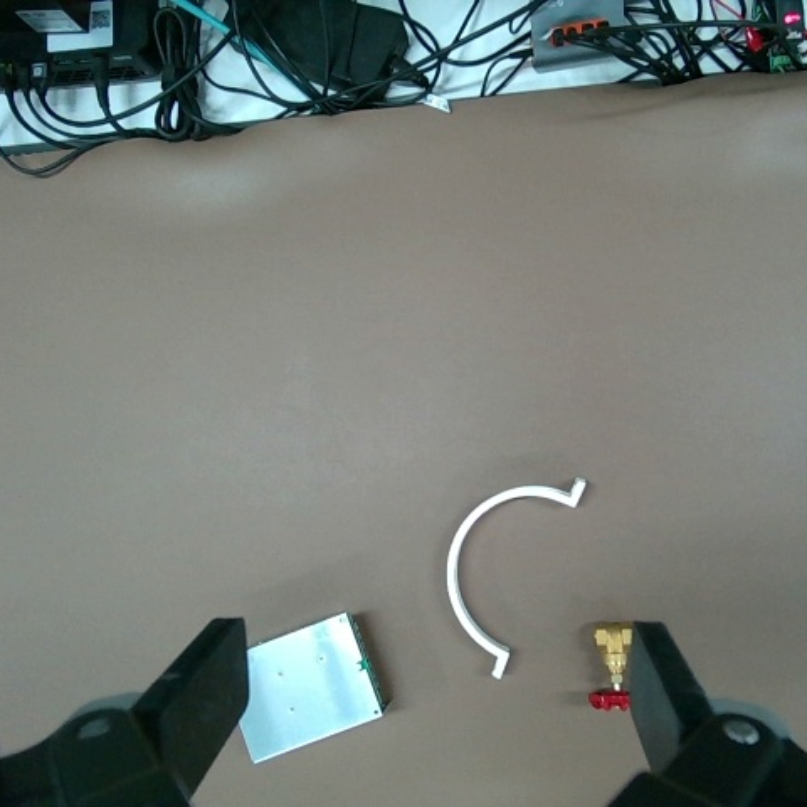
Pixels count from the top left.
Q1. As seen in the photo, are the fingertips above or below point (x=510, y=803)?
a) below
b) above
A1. b

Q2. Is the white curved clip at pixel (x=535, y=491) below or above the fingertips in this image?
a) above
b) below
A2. a

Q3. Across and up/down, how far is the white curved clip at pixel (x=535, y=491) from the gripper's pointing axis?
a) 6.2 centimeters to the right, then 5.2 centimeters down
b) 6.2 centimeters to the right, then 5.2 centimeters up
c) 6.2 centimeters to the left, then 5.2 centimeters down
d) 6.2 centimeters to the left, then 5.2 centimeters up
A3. a

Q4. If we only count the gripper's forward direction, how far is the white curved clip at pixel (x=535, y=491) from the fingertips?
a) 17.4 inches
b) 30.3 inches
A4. a

